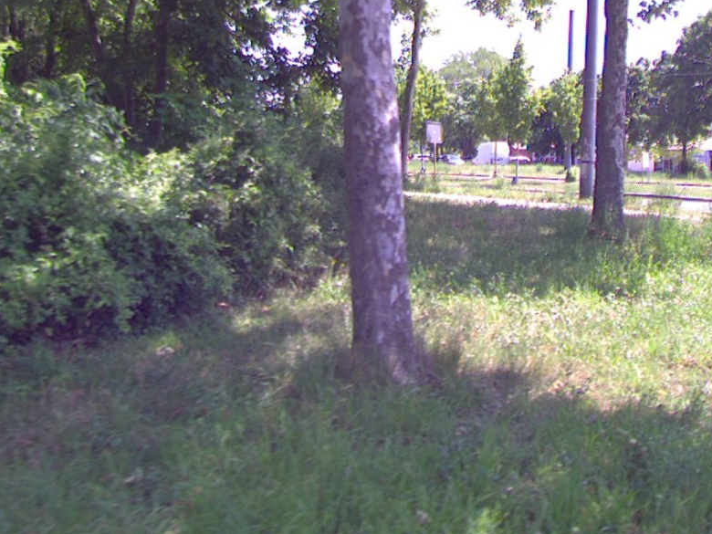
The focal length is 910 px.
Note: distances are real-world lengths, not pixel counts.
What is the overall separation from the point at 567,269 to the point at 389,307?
261 centimetres

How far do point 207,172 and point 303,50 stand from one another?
8755 mm

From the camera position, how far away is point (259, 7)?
115 ft

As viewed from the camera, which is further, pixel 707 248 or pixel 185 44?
pixel 185 44

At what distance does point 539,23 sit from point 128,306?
25.5 metres

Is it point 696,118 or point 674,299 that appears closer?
point 674,299

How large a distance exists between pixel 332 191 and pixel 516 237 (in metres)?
3.58

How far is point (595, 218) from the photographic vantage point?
515 inches

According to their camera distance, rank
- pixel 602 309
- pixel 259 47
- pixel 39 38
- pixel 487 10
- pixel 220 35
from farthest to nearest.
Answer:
pixel 259 47 → pixel 487 10 → pixel 39 38 → pixel 220 35 → pixel 602 309

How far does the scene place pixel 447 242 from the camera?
11548 mm

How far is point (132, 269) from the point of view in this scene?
658 centimetres

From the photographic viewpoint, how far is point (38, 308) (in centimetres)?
559

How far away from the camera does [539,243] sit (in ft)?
39.8

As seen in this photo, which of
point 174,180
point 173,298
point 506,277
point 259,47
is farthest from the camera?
point 259,47

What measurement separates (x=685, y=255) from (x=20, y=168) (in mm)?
6751

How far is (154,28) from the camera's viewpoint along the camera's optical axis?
54.2 feet

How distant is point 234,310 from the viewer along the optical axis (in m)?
7.40

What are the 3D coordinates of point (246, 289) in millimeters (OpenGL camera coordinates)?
(-973, -191, -8224)

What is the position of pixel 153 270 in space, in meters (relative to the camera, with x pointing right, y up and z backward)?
(-1.52, -0.02, -6.90)

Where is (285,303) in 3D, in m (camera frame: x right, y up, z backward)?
(-0.60, -0.29, -7.85)

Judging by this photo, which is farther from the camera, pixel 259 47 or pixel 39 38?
pixel 259 47

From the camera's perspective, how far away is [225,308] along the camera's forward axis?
7.80 meters

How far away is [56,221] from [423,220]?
9021 millimetres
